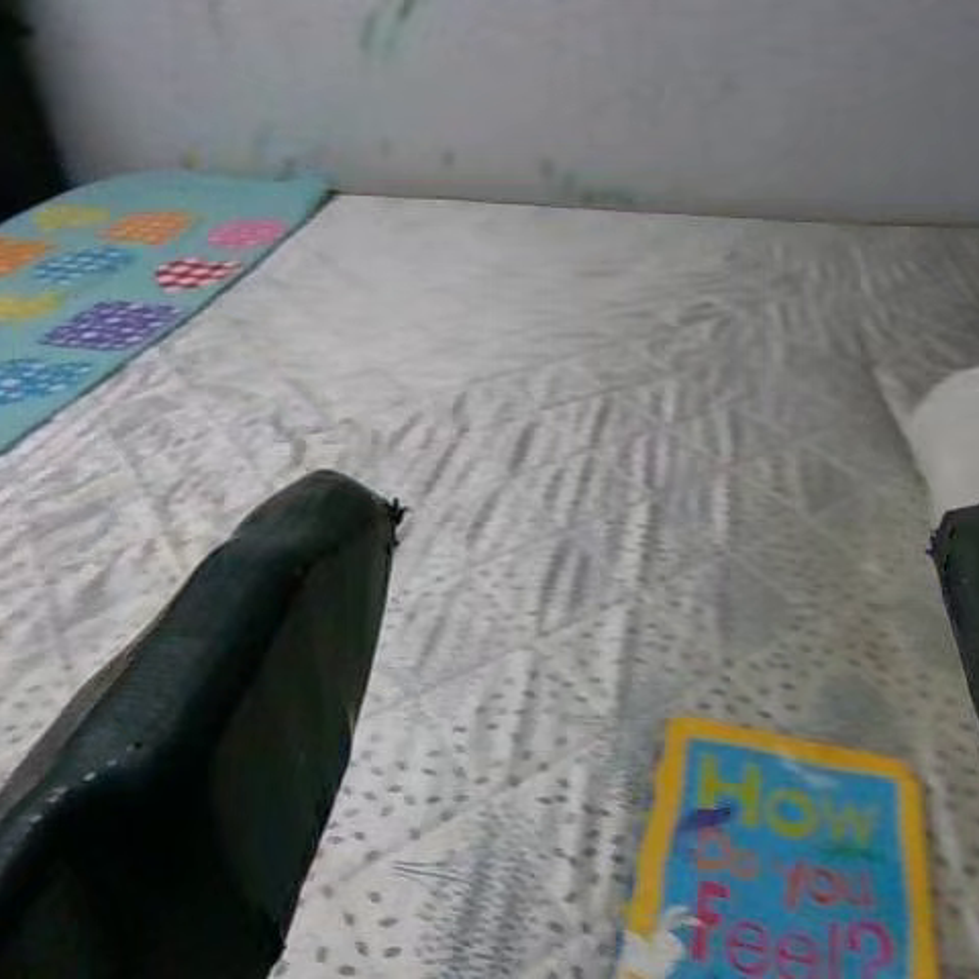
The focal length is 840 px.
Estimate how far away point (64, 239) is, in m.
1.280
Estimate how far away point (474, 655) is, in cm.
60.1
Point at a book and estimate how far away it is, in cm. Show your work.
Location: (786, 857)
Endpoints: (641, 848), (926, 848)
Size in the image = 926 - 641 = 285 px
Actual size ≈ 16.5 cm
Depth = focal length * actual size / size in the image = 840 * 16.5 / 285 = 48.6 cm
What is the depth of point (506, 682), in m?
0.582
